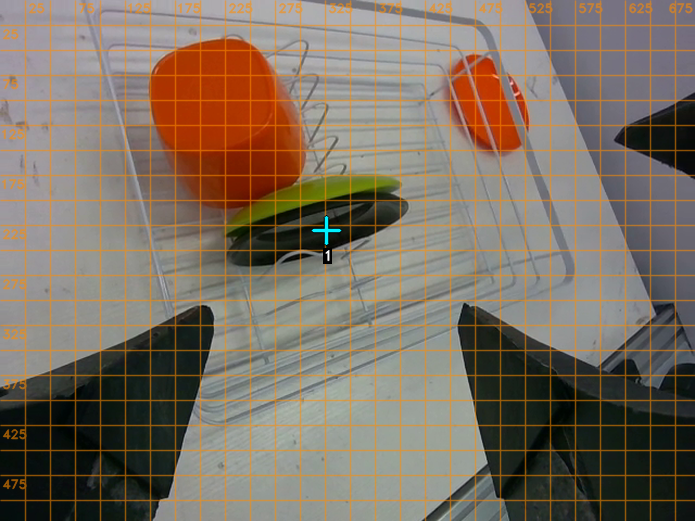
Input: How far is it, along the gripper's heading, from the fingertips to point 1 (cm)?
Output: Approx. 16 cm.
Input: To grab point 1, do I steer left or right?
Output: Going by the photo, left.
